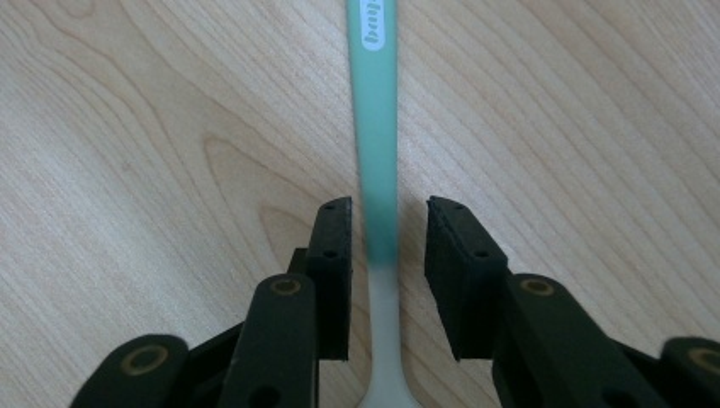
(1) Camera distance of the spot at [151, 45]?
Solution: 0.115 meters
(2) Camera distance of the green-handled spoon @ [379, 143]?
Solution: 0.114 meters
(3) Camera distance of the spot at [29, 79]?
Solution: 0.114 meters
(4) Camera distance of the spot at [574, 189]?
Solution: 0.119 meters
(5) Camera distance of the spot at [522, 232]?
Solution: 0.119 meters
